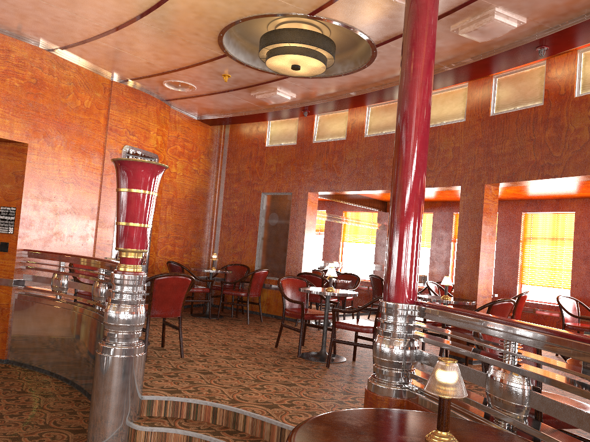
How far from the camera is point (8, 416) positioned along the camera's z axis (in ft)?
13.3

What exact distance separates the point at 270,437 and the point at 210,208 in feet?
20.2

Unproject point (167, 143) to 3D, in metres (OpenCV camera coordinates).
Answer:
(-1.96, -1.31, 7.90)

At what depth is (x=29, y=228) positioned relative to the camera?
5790 mm

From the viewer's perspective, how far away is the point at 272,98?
6869 mm

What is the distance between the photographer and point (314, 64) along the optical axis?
5.25 metres

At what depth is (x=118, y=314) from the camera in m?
3.40

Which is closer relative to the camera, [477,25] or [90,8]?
[477,25]

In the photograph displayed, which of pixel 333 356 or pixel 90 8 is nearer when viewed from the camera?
pixel 90 8

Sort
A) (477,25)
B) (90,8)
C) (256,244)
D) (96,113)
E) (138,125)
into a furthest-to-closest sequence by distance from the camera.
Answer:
(256,244) → (138,125) → (96,113) → (90,8) → (477,25)

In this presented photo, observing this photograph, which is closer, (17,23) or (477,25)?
(477,25)

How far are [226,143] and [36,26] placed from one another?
4.17 m

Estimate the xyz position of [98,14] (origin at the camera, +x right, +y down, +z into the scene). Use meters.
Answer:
(-1.88, -2.05, 4.90)

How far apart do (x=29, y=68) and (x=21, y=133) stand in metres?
0.74

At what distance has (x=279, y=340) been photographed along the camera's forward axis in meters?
5.76

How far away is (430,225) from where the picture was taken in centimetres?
964

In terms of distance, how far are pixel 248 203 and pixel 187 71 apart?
2.97 metres

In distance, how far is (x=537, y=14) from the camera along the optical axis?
4192 mm

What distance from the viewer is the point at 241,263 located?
8789 mm

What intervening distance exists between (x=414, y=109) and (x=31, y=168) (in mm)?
4589

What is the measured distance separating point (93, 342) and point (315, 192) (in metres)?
4.27

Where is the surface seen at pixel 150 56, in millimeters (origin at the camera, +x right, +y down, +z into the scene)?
(-1677, -1985, 5911)

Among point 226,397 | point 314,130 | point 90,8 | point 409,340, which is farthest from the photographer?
point 314,130
